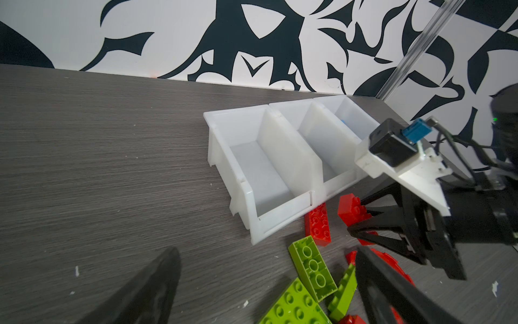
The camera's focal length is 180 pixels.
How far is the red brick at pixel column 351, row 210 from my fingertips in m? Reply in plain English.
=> My estimate: 0.194m.
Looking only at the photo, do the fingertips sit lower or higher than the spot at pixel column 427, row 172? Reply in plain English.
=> In the photo, the fingertips appear lower than the spot at pixel column 427, row 172.
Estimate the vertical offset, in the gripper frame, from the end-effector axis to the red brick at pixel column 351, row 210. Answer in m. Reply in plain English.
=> It's 0.085m down.
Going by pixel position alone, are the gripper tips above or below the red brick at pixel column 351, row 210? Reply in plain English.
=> The gripper tips appear below the red brick at pixel column 351, row 210 in the picture.
